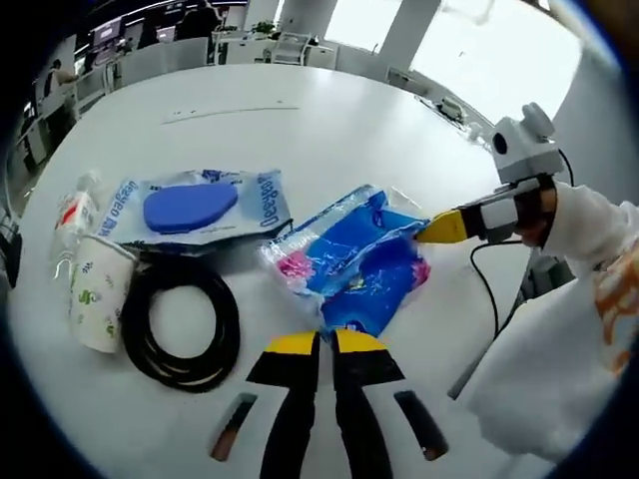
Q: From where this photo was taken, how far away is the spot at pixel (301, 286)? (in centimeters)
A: 13.5 centimeters
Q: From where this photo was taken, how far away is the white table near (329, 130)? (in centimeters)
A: 37.5 centimeters
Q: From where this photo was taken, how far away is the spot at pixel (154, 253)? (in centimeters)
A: 14.2 centimeters
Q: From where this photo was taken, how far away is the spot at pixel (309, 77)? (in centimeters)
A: 63.3 centimeters
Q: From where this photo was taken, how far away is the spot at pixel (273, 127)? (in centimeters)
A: 33.1 centimeters
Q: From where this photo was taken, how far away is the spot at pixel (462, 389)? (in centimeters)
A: 14.7 centimeters
